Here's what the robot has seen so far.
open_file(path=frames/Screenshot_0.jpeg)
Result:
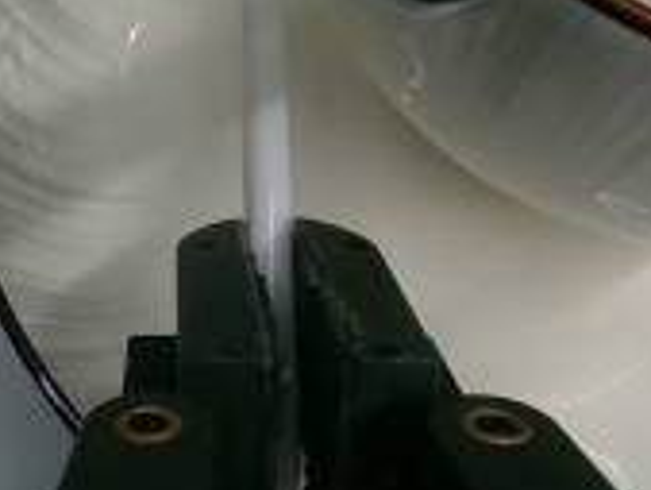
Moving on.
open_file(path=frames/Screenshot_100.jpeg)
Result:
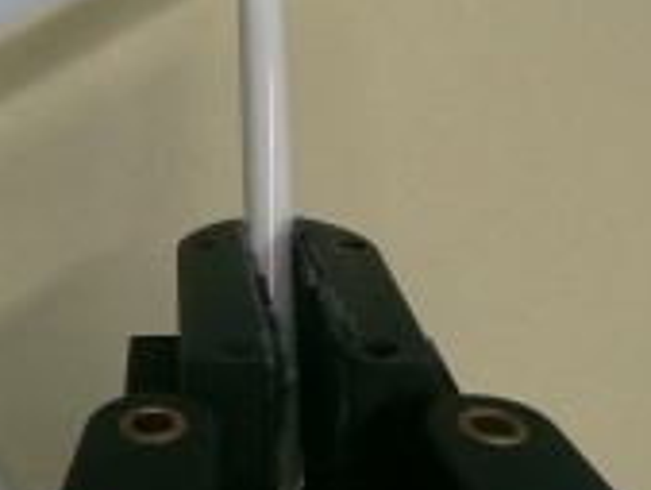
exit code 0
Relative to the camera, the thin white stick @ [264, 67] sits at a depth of 4.5 inches.
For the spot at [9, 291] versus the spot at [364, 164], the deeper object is the spot at [364, 164].
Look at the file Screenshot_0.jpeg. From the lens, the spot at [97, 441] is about 2.6 inches away.
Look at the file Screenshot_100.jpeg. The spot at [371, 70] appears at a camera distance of 7.3 inches.
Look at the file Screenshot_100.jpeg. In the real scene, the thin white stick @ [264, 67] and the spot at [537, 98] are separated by 3.9 inches, point to point.
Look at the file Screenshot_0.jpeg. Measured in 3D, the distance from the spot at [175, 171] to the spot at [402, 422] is 3.0 inches.
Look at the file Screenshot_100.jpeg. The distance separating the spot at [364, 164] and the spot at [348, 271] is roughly 3.4 inches.
